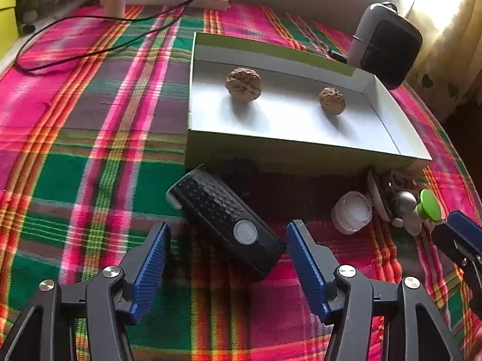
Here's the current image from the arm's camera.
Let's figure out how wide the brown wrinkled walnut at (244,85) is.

30 mm

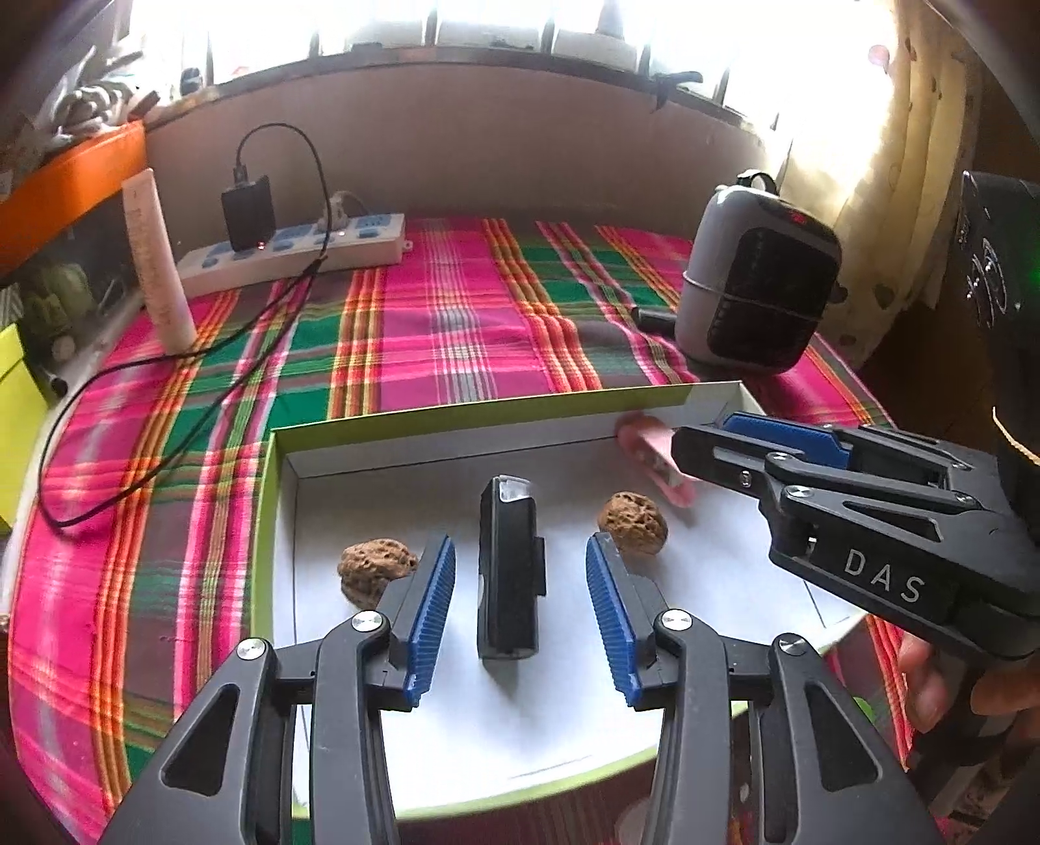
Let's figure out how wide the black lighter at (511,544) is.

23 mm

